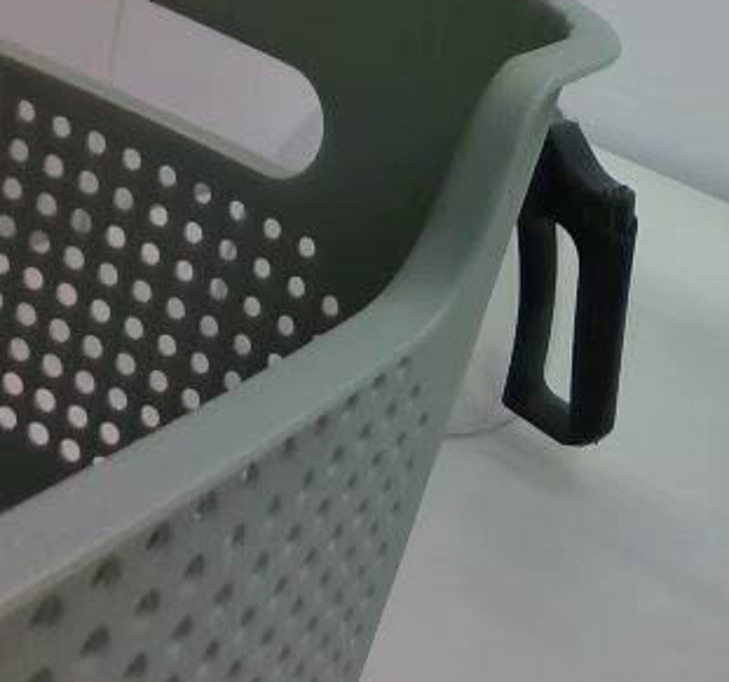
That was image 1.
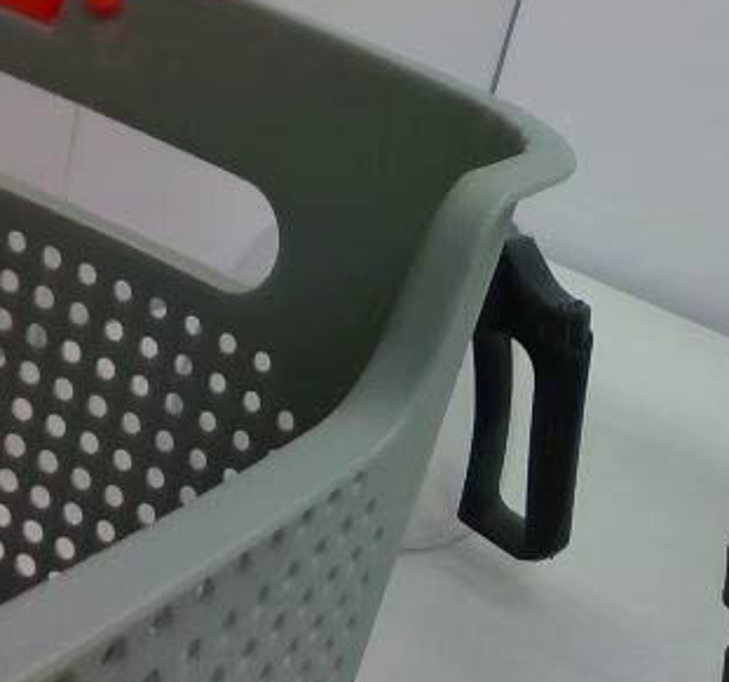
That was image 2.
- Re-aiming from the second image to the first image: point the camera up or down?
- down
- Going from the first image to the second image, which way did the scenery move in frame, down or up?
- down
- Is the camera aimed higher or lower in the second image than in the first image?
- higher
